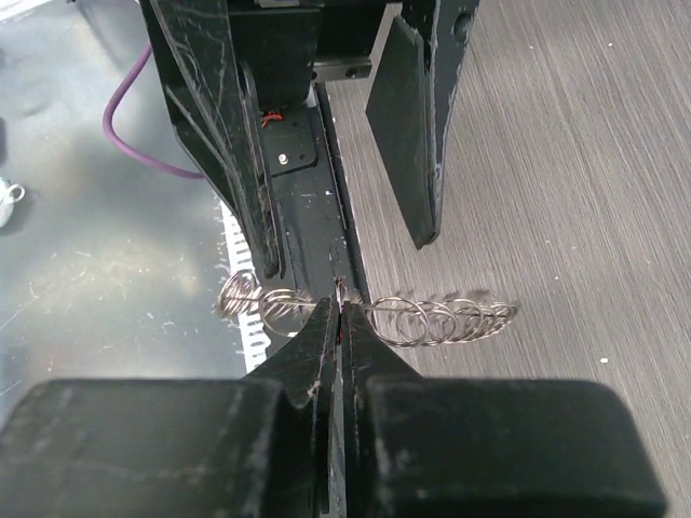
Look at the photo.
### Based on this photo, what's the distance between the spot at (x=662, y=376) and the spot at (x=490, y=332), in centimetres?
Somewhere around 14.2 cm.

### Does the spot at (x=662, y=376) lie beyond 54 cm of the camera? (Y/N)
N.

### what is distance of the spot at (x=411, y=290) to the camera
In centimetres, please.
The depth is 41.0 cm.

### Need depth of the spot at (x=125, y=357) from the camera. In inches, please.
18.0 in.

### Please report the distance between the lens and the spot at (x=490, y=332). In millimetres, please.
About 386 mm.

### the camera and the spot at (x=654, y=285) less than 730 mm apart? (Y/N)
Y.

